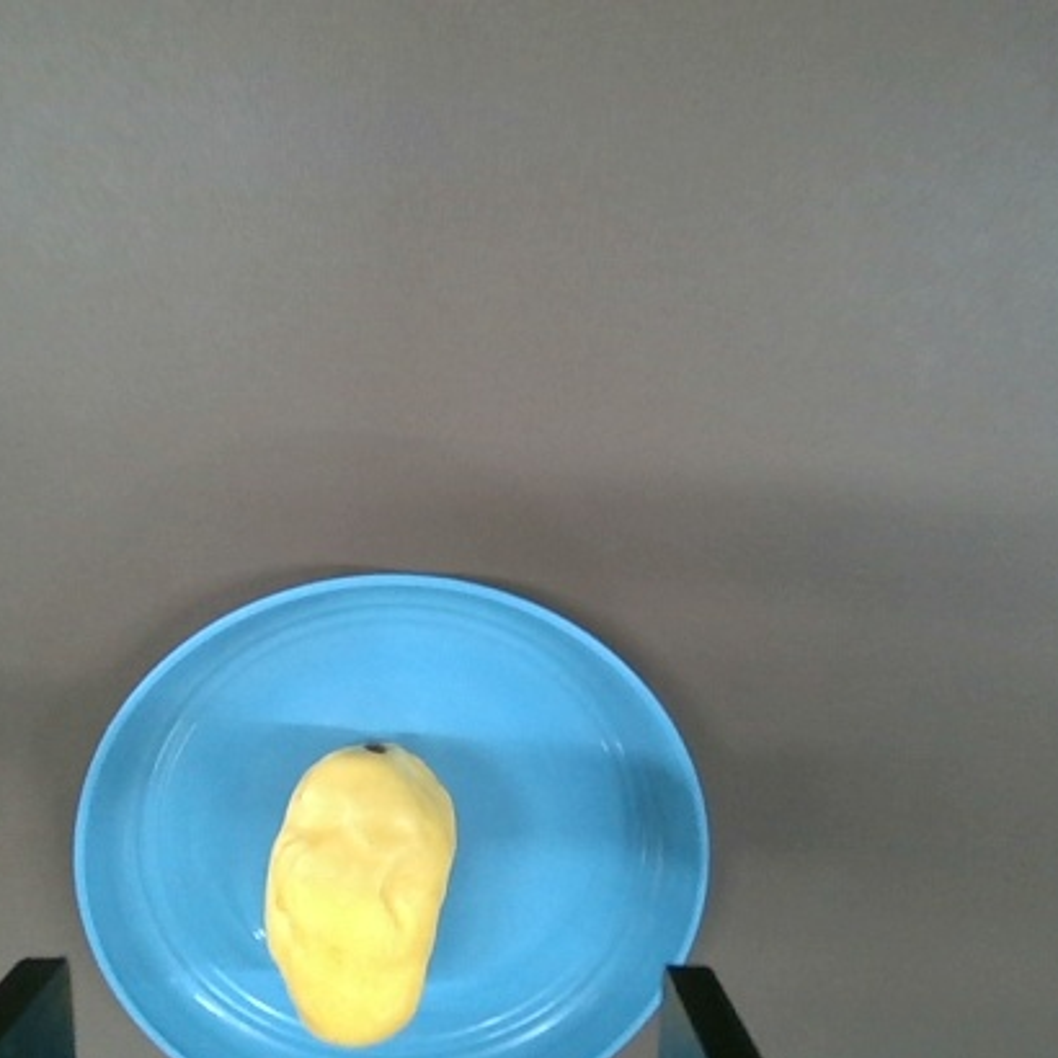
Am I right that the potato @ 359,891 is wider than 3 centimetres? yes
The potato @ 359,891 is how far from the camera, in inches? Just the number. 11
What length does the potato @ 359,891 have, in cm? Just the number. 9
